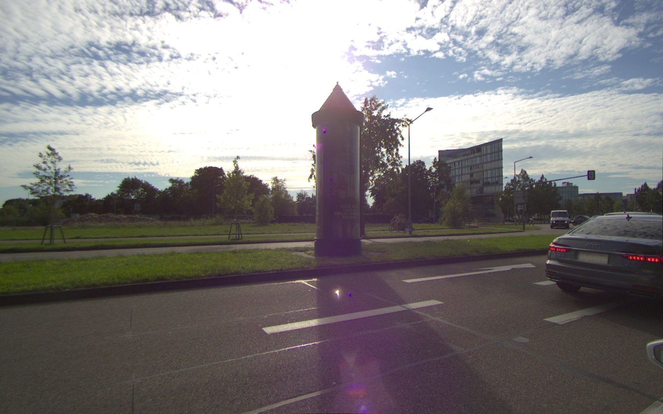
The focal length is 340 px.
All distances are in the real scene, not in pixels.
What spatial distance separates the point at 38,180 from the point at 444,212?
39.8 metres

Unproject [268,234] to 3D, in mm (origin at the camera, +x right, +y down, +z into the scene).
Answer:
(-5113, 1861, 26398)

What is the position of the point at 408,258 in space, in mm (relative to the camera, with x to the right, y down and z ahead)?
(2076, 1314, 9460)

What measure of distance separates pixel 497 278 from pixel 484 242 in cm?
682

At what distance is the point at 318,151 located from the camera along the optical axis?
10.6 meters

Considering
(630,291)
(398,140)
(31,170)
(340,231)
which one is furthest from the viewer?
(398,140)

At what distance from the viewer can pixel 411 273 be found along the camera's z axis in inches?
320

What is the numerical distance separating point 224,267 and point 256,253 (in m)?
2.21

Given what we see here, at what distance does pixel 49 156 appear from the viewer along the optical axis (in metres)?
17.5

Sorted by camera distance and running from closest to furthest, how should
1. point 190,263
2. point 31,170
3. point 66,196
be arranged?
point 190,263 → point 31,170 → point 66,196

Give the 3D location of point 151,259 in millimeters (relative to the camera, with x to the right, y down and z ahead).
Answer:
(-4560, 1207, 8478)

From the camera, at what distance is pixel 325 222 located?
1030cm

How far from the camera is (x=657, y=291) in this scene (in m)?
4.62

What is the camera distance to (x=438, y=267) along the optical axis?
29.7 feet

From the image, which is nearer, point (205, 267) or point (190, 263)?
point (205, 267)

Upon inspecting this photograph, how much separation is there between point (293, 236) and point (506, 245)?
16.1m

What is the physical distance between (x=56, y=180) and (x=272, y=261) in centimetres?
1618

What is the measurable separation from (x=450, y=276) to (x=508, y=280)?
3.88ft

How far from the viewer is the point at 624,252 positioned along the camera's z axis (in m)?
4.75

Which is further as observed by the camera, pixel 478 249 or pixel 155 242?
pixel 155 242

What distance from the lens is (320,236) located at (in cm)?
1042

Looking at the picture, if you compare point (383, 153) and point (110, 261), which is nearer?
point (110, 261)

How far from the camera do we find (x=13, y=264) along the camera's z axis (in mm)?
7596
